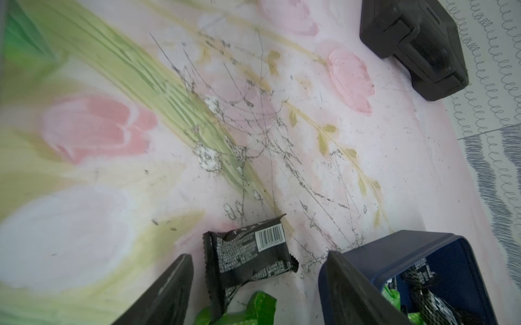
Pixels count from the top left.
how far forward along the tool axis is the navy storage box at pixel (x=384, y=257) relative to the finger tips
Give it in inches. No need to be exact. 2
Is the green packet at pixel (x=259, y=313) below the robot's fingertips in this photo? yes
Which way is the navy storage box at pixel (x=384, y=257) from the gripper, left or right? right
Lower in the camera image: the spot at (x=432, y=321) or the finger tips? the spot at (x=432, y=321)
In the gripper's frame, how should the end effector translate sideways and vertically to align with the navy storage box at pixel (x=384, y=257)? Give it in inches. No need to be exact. right: 5 and down: 3
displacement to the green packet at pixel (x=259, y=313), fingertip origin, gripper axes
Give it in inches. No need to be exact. right: 0, down: 3 and forward: 1
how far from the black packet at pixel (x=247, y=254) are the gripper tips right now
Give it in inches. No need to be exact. 2
